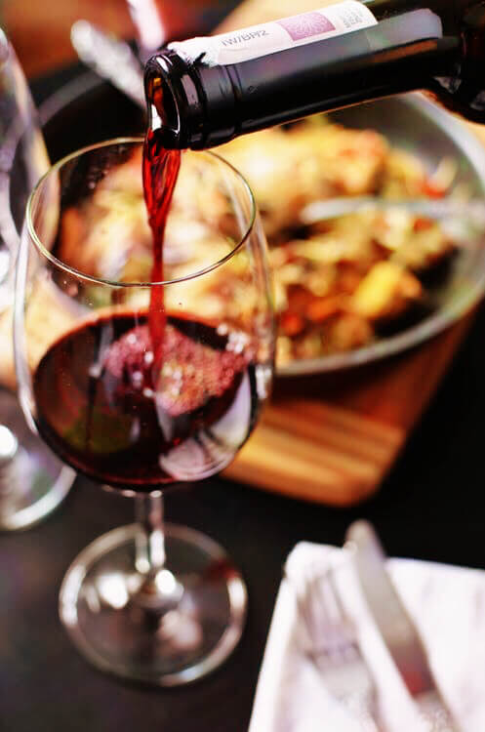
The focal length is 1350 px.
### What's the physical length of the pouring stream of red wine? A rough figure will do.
Roughly 7 cm

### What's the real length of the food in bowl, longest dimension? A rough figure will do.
Roughly 19 cm

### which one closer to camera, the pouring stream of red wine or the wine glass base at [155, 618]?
The pouring stream of red wine

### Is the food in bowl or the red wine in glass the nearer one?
The red wine in glass

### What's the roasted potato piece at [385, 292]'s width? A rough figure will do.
Roughly 3 cm

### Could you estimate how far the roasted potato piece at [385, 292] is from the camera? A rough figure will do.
Roughly 64 cm

